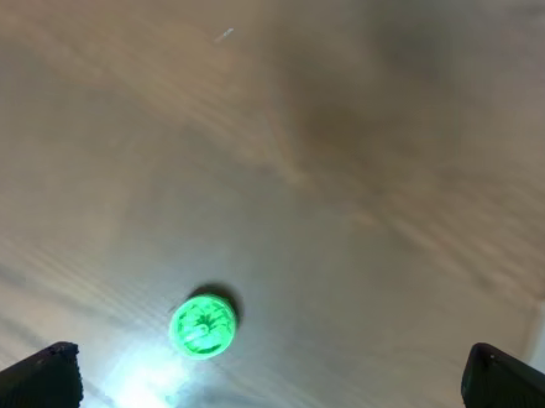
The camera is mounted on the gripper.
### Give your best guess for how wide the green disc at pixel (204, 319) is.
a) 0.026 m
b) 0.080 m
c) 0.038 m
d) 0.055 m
d) 0.055 m

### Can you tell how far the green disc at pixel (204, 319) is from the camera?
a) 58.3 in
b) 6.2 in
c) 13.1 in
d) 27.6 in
c) 13.1 in

